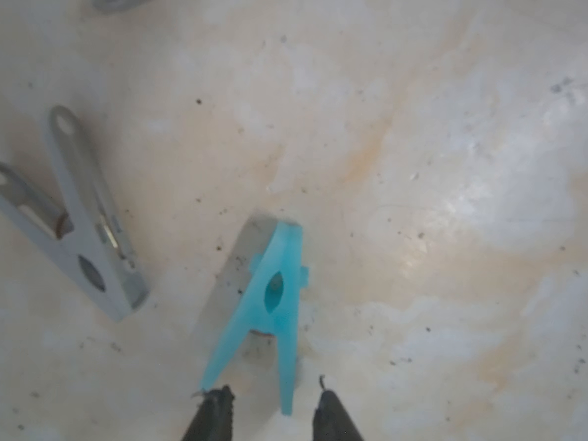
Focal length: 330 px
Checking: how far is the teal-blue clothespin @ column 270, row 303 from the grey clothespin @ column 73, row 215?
5.6 cm
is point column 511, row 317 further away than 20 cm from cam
no
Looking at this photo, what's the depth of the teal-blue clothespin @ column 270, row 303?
9.1 cm
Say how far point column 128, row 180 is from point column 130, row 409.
7.8 cm
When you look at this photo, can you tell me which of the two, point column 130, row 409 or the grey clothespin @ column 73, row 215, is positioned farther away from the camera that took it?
point column 130, row 409
